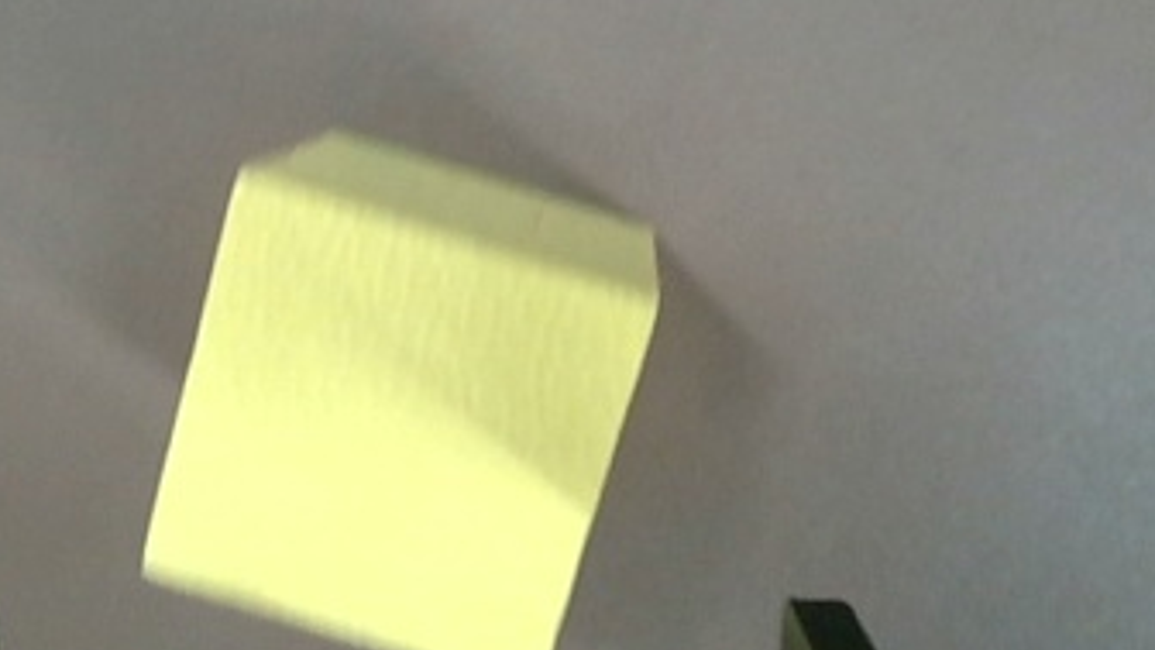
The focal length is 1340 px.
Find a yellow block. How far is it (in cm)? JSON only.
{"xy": [427, 328], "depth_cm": 18.3}
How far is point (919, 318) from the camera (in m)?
0.237
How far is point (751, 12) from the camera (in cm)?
23.4
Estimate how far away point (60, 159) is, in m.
0.252
